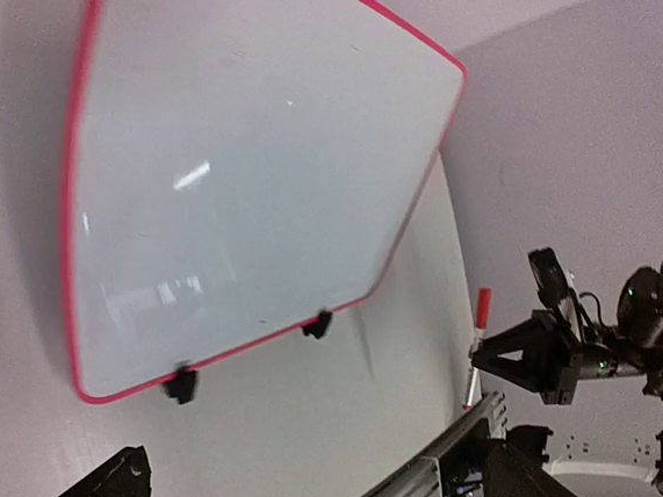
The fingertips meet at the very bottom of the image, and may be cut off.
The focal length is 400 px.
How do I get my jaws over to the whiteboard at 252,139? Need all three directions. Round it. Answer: 4 centimetres left; 6 centimetres up; 17 centimetres forward
